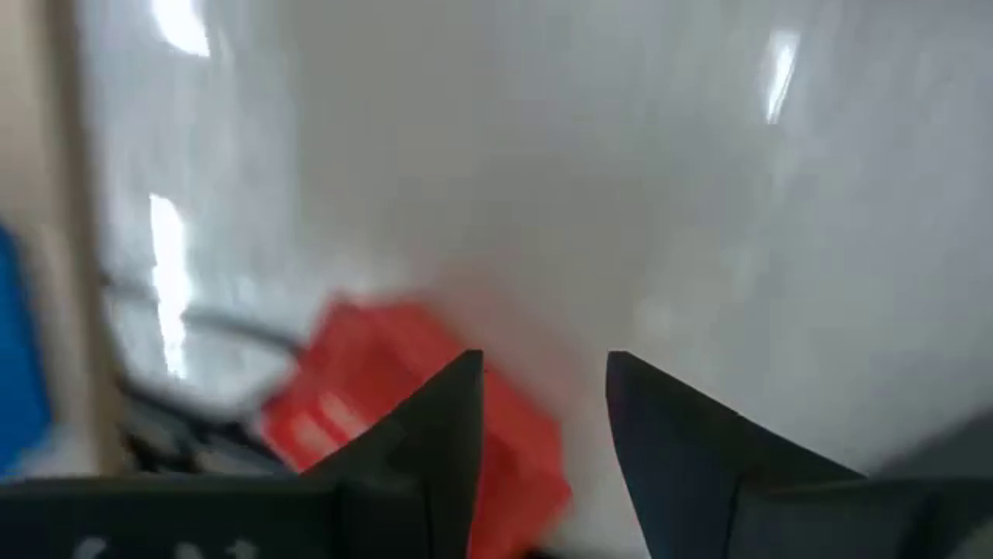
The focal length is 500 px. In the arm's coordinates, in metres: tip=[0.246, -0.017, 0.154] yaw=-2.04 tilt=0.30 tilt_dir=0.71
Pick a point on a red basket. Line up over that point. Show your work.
Red basket: at (370, 367)
Going straight down, the gripper lands at: (611, 242)
Error right in the picture ≈ -0.140 m
Error up in the picture ≈ -0.079 m
Picture right, in the arm's axes = (cos(yaw), sin(yaw)) = (cos(-2.04), sin(-2.04)) = (-0.452, -0.892)
Picture up, in the arm's axes = (-sin(yaw), cos(yaw)) = (0.892, -0.452)
Move = error right * picture right + error up * picture up = -0.140 * (-0.452, -0.892) + (-0.079) * (0.892, -0.452) = (-0.007, 0.161) m
Target = tip + move = (0.246, -0.017) + (-0.007, 0.161) = (0.239, 0.144) m
Distance to move = sqrt((-0.007)^2 + 0.161^2) = 0.161 m
Lined up before moving (within 0.02 m)? 0.161 >= 0.02, so no
